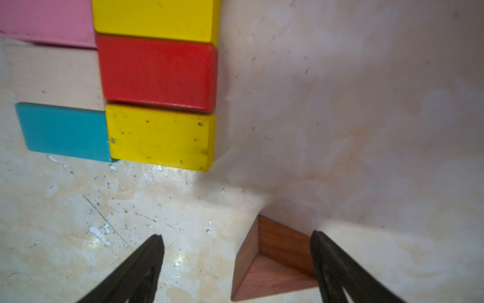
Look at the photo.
which direction should the robot hand go, and how much, to face the brown triangle at <272, 262> straight on
(in inches) Answer in JSON. Count right and up as positive. Answer: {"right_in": 0.8, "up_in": -0.3}
Where does the yellow block at <159, 136> sit, left or right, with respect to the gripper? Answer in JSON. Answer: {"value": "left"}
Could you estimate how far the brown triangle at <272, 262> is from the camera? (in inches) Answer in JSON. Answer: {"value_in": 3.7}
